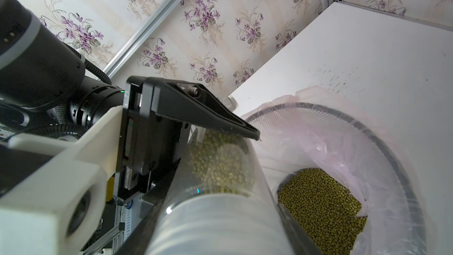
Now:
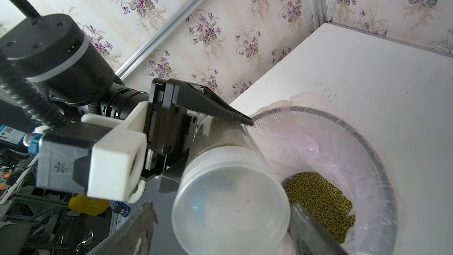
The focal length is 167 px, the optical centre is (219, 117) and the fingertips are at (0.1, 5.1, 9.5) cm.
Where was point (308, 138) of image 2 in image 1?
[315, 137]
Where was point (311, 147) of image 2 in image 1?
[319, 146]
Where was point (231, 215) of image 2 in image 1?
out of view
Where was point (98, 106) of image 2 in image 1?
[67, 109]
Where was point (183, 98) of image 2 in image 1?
[165, 104]
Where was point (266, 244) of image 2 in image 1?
out of view
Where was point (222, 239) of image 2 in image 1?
out of view
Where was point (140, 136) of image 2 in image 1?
[93, 170]
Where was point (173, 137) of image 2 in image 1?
[157, 149]
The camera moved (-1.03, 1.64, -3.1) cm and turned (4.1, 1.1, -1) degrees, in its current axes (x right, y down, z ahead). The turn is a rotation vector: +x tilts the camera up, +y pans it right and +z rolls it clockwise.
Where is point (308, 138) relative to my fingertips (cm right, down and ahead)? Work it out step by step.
Match in image 1: (315, 137)
Lens distortion: small
Corrected for the turn = (315, 137) rotated by (-4.1, -1.1, 1) degrees = (311, 151)
Disparity in y = 151 - 138 = 13 px
Pixels from centre = 151 - 117 = 34 px
Depth = (focal length * move down - pixels from centre * move ahead) / disparity = (167 * 1.64 - 34 * (-3.1)) / 13 = (273.88 - (-105.4)) / 13 = 379.28 / 13 = 29.2 cm
Right of the camera ~ 15.5 cm
Down from the camera ~ 3.4 cm
Offset = (right, down, depth) - fingertips = (15.5, 3.4, 29.2) - (0.1, 5.1, 9.5) = (15.4, -1.7, 19.7) cm
Between the fingers? no
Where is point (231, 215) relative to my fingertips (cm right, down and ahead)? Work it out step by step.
Match in image 1: out of view, so can't triangulate
Depth ~ 8.9 cm
Right of the camera ~ 0.6 cm
Down from the camera ~ 4.9 cm
Offset = (right, down, depth) - fingertips = (0.6, 4.9, 8.9) - (0.1, 5.1, 9.5) = (0.5, -0.2, -0.6) cm
Between the fingers? yes
